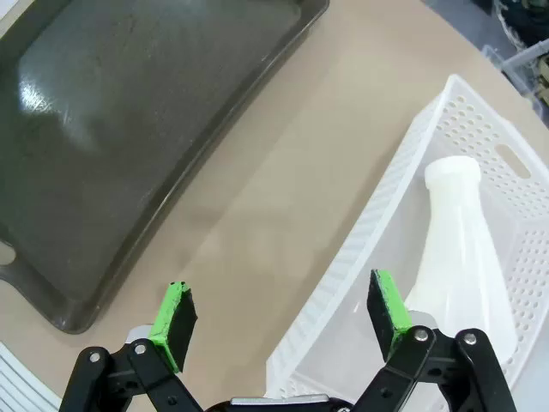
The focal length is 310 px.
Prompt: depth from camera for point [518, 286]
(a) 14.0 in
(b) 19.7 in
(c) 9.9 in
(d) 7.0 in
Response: c

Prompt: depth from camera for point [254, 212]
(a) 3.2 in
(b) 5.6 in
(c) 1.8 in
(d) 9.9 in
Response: d

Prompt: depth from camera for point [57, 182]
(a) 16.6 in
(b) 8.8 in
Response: b

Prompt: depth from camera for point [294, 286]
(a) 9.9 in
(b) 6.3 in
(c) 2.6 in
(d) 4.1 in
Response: a

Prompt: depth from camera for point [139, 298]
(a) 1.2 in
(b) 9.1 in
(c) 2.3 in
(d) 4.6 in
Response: b

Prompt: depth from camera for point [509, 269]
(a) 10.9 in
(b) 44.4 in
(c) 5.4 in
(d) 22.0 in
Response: a

